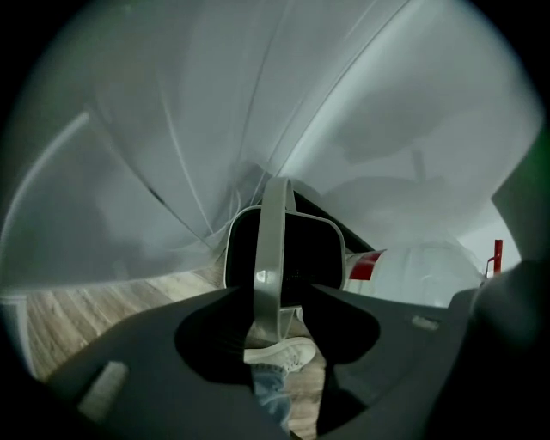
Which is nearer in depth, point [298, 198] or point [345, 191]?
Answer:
point [345, 191]
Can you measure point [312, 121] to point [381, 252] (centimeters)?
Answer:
32.0 cm
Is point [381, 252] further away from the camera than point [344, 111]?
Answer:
yes
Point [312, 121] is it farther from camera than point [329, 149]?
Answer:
no
